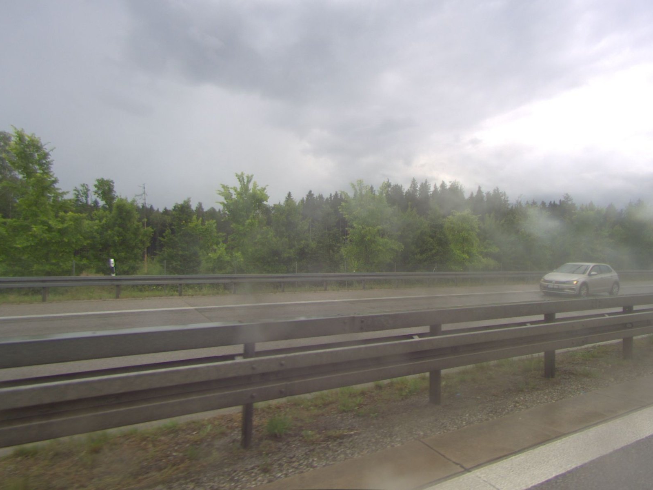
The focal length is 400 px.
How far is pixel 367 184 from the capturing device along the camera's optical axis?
21.8m

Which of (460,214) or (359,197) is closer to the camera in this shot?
(359,197)

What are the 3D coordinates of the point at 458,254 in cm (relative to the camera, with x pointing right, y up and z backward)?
(848, -58, -2546)

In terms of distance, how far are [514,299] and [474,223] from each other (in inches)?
886

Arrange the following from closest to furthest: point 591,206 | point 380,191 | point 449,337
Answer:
point 449,337, point 380,191, point 591,206

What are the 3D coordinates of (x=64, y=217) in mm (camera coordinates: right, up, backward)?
(-10234, 1031, -16082)

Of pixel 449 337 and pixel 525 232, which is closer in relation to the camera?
pixel 449 337

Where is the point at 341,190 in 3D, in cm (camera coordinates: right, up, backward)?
(90, 305, -2356)

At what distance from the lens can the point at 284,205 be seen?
20561 mm

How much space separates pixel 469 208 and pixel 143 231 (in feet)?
61.9

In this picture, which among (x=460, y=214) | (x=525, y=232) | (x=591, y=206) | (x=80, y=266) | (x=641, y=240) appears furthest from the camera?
(x=641, y=240)

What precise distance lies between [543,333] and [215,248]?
15345 millimetres

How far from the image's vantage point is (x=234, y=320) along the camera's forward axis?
310 cm

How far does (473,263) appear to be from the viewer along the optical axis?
25.4 metres

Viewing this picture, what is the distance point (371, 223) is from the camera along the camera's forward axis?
22.6 metres

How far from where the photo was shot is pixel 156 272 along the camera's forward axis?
14379 mm

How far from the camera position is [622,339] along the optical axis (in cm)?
603

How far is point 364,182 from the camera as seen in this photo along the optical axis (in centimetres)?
2181

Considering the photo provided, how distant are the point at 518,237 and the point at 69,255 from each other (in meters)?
28.2

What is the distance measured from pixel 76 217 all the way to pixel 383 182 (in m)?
14.9

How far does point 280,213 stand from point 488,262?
47.7 feet

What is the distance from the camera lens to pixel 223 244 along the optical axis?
59.6 feet

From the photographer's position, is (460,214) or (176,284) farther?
(460,214)
